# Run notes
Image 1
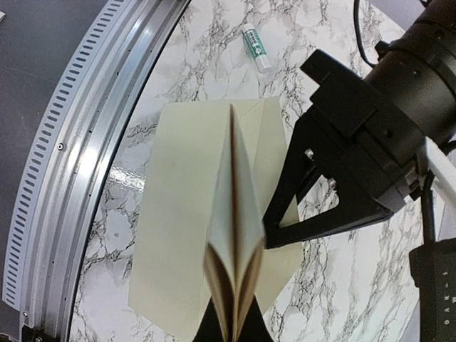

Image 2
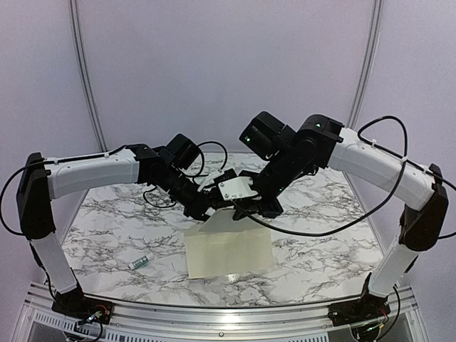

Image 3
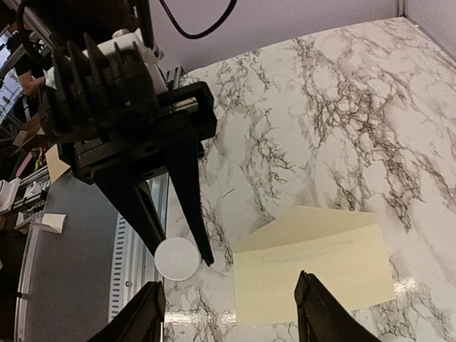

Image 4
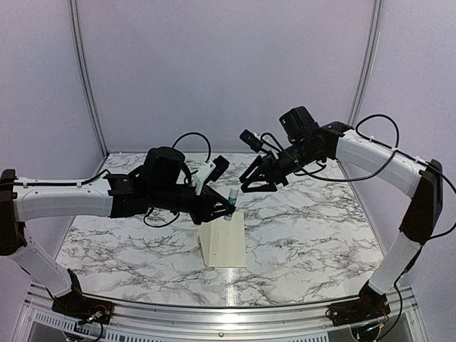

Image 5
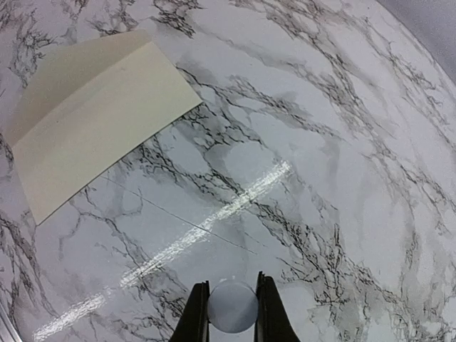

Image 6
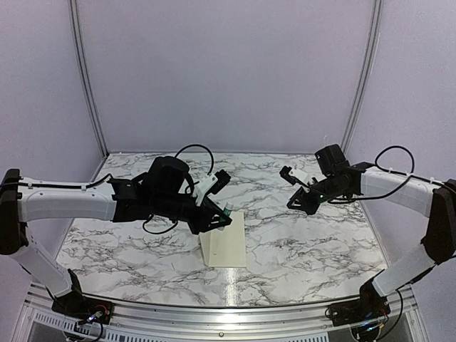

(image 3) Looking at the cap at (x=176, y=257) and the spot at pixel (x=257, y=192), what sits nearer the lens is the cap at (x=176, y=257).
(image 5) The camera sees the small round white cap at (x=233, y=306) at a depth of 81 mm.
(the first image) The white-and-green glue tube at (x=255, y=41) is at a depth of 331 mm.
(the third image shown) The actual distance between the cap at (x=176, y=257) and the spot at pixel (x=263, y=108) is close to 430 mm.
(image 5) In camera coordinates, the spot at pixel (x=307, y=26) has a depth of 266 mm.
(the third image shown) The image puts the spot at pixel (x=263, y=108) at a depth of 486 mm.
